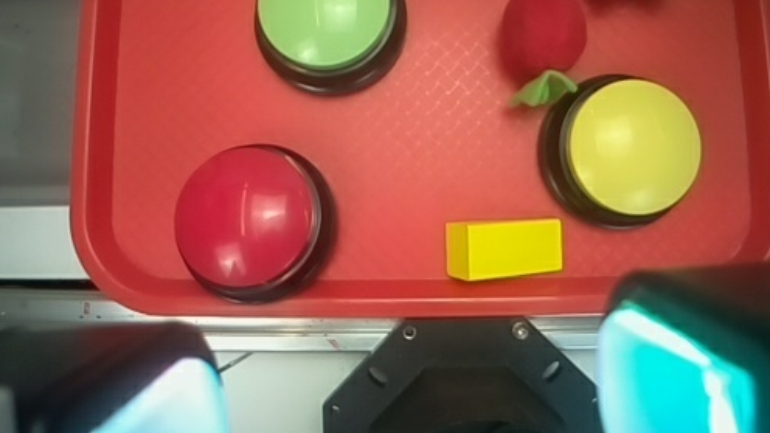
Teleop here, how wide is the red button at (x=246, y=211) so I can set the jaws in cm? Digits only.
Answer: 7.2
